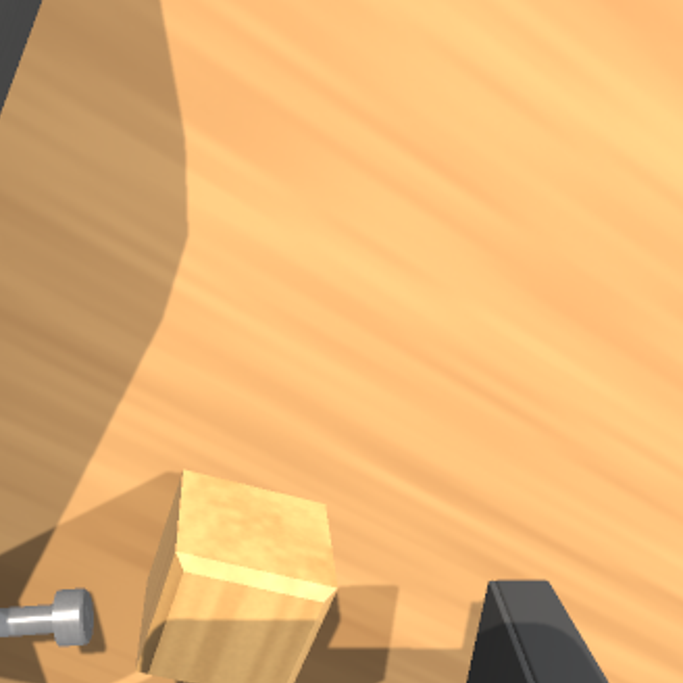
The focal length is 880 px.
need distance the surface at column 321, row 305 to the bolt at column 34, row 619
a: 1.6 cm b: 5.7 cm c: 3.0 cm d: 11.0 cm
b
need distance the surface at column 28, row 190 to the cube at column 236, row 588
a: 2.4 cm b: 4.9 cm c: 1.2 cm d: 10.1 cm
b
need distance the surface at column 642, row 19 to the surface at column 132, row 348
a: 10.9 cm b: 6.4 cm c: 31.1 cm d: 18.4 cm
b
need distance the surface at column 321, row 19 to the surface at column 636, row 586
a: 5.9 cm b: 8.8 cm c: 3.9 cm
b
Camera-to-bolt at column 34, row 619 range?
a: 45.2 cm b: 11.2 cm c: 90.8 cm d: 22.5 cm
b
I want to know how far the surface at column 28, row 190 is from the camera.
a: 2.8 cm b: 17.1 cm c: 5.1 cm d: 9.4 cm
d
What's the range from the camera to the cube at column 236, row 588?
a: 9.6 cm b: 14.5 cm
a
